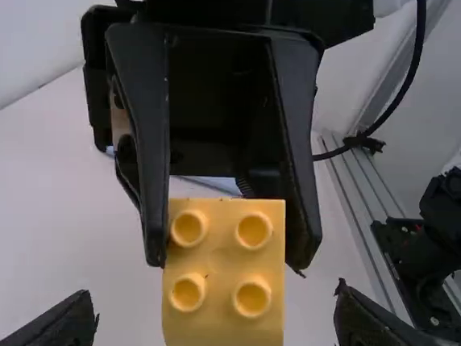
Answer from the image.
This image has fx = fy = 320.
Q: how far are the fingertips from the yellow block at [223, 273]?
2.2 centimeters
